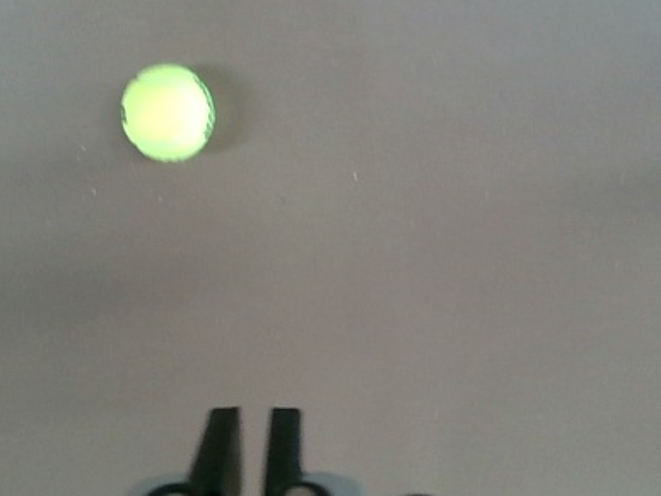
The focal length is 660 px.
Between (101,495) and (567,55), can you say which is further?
(101,495)

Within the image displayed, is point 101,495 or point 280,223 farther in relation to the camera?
point 101,495

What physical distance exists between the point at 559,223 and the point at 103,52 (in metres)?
0.394

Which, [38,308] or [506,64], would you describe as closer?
[506,64]

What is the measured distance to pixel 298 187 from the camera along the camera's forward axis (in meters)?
0.537

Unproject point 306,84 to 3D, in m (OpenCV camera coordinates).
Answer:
(-0.019, -0.128, 0.511)

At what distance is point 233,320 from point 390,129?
0.209 metres

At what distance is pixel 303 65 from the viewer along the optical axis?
1.659 feet

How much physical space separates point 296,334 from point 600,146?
297 mm

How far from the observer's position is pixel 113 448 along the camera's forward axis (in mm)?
605

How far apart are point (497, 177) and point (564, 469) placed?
0.958 feet

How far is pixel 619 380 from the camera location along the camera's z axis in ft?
2.014

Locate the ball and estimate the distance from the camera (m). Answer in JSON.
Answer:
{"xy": [168, 115], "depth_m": 0.465}

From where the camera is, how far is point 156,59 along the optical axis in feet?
1.630

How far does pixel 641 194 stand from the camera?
55.8 centimetres

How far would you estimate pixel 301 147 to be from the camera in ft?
1.728

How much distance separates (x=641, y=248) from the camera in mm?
574

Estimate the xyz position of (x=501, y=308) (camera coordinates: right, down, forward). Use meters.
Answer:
(0.147, 0.051, 0.583)
